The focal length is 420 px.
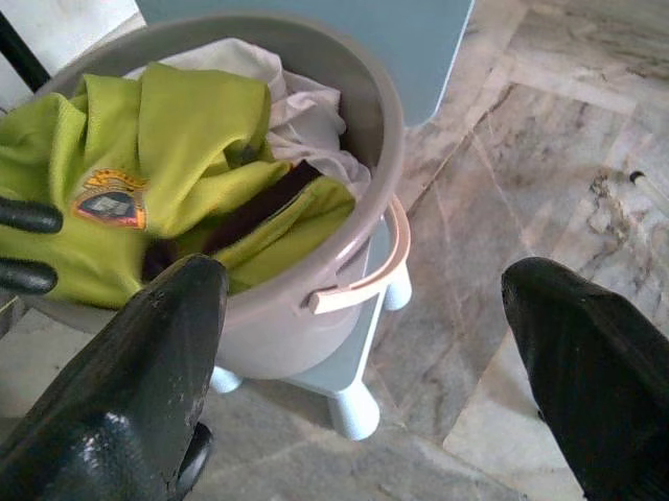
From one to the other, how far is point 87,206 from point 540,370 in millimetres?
266

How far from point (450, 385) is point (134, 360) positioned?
78.3 cm

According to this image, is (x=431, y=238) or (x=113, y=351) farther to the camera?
(x=431, y=238)

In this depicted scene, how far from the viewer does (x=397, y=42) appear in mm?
405

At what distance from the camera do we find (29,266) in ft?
0.756

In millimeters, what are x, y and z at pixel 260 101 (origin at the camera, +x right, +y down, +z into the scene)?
(-58, -115, 336)

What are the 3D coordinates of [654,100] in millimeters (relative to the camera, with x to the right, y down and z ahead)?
(808, -366, 1054)

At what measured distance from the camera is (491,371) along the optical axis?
2.542 ft

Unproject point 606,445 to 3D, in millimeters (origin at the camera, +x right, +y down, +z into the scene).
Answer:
(44, 32, 68)

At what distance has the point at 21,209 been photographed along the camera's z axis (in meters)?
0.225

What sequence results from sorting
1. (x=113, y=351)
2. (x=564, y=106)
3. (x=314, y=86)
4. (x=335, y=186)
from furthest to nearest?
(x=564, y=106) > (x=314, y=86) > (x=335, y=186) > (x=113, y=351)

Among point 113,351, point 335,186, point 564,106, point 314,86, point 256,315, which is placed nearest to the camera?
point 113,351

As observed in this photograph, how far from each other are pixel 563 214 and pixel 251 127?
0.834m

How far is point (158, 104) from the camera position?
306 millimetres

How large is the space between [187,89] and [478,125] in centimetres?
92.1

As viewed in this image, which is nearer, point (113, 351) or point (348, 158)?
point (113, 351)

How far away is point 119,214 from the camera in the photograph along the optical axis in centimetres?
25.8

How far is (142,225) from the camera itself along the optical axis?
261 millimetres

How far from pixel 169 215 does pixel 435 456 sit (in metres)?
0.646

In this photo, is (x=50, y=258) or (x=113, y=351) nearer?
(x=113, y=351)

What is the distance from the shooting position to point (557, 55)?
46.13 inches

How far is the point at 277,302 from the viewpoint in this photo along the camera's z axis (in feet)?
0.781

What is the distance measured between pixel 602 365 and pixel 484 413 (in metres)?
0.759
